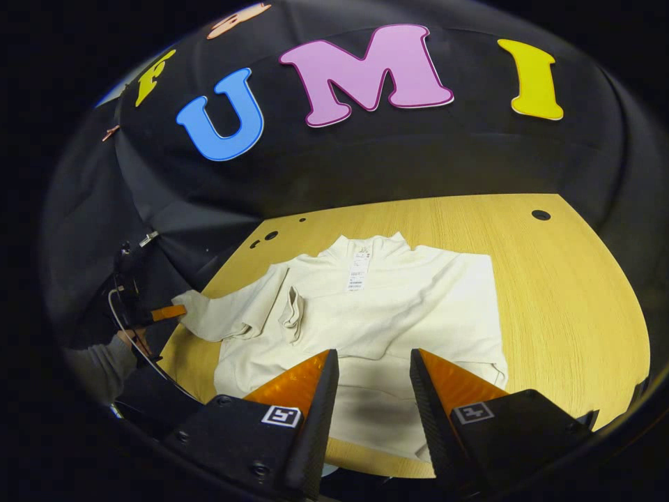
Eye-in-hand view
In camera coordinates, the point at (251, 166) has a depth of 642 mm.
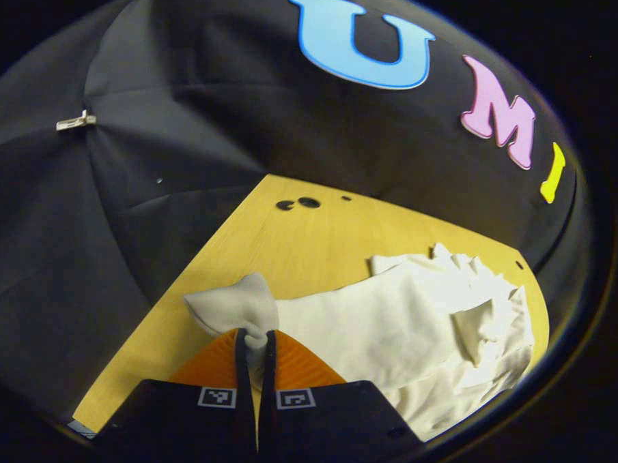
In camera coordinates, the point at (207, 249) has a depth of 292 mm.
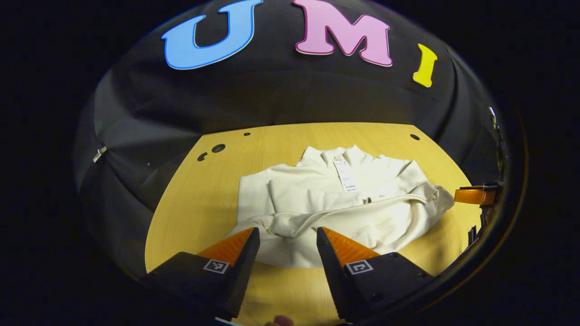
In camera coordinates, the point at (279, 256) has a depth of 188 mm.
